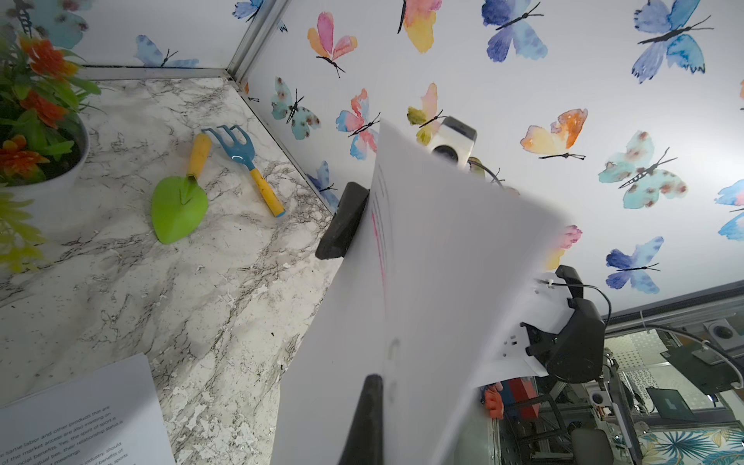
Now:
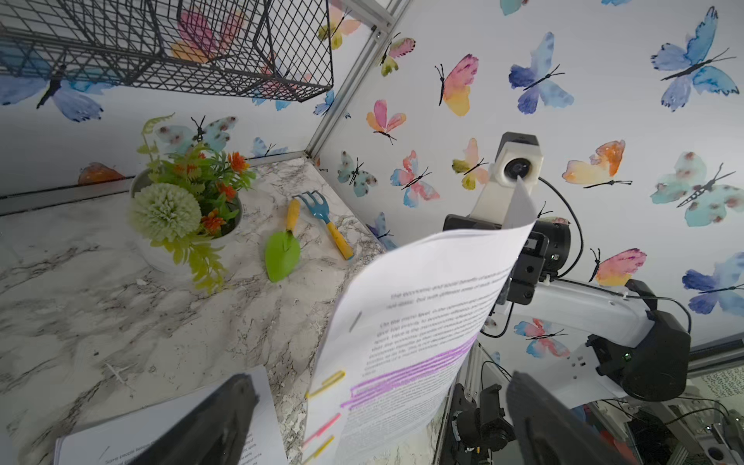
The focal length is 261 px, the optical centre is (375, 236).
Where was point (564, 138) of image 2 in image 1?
[529, 98]
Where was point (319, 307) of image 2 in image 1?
[233, 275]
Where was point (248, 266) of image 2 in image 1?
[124, 222]
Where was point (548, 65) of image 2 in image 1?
[527, 1]
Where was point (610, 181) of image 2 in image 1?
[565, 154]
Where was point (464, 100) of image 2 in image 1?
[427, 31]
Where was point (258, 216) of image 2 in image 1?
[144, 152]
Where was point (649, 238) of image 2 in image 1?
[588, 216]
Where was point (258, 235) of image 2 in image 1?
[143, 179]
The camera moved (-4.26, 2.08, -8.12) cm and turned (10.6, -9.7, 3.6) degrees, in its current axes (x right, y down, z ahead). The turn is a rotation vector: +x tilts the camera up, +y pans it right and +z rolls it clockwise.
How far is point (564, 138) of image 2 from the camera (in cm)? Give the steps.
Same point in image 1: (529, 98)
Lens distortion: small, but non-square pixels can throw off triangulation
Depth by eye ≈ 59.8 cm
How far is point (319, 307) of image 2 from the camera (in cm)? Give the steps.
Same point in image 1: (233, 275)
Lens distortion: small
Corrected for the turn = (233, 275) rotated by (-10.6, 9.7, -3.6) degrees = (285, 329)
Shift in x = 285 − 319 = -34 px
Pixels from centre = 285 − 375 = -90 px
Depth = (focal length × move right − pixels from centre × move ahead) ÷ shift = (261 × (-4.26) − (-90) × (-8.12)) ÷ (-34) = (-1111.86 − 730.8) ÷ (-34) = -1842.66 ÷ (-34) = 54.2 cm
